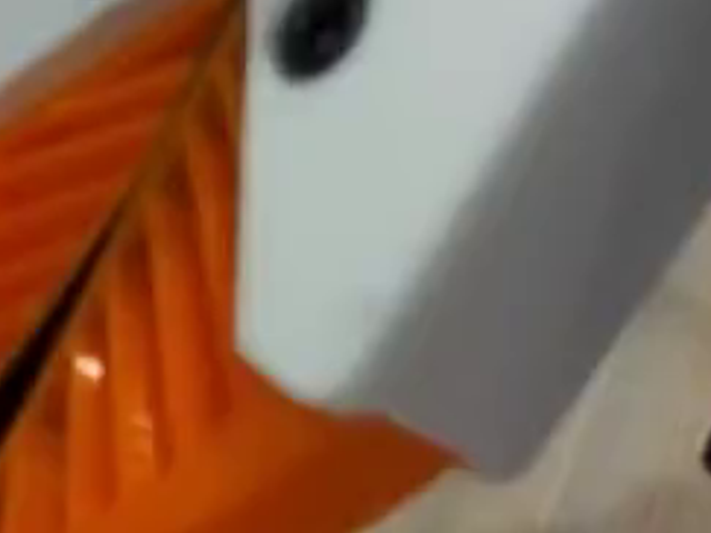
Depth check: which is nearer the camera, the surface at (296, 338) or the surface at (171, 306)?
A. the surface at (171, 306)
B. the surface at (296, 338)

B.

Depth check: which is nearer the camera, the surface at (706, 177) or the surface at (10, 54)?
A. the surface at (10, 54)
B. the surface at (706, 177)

B.

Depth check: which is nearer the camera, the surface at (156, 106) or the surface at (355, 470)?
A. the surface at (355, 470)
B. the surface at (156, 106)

A.

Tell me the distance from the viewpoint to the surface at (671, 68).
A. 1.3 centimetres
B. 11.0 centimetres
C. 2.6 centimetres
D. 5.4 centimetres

B.

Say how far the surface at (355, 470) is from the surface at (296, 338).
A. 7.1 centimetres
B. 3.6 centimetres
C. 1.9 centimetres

C.

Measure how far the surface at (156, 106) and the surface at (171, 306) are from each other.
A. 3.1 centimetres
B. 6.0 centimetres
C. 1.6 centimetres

A.

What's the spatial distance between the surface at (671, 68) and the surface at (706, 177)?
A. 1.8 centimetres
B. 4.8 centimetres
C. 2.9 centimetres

A.

